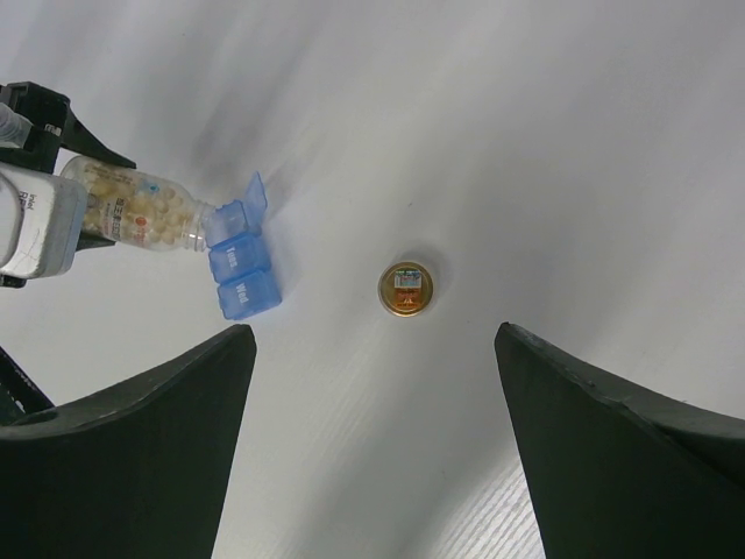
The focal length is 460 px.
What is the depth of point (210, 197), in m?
0.372
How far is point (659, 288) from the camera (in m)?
0.271
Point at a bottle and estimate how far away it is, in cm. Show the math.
Location: (143, 210)
Edge pixels: (124, 242), (143, 172)
Apparent size = √((143 - 124)² + (242 - 172)²) = 73 px
Actual size ≈ 4.8 cm
Depth = focal length · actual size / apparent size = 460 · 4.8 / 73 = 30.2 cm
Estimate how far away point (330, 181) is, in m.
0.342
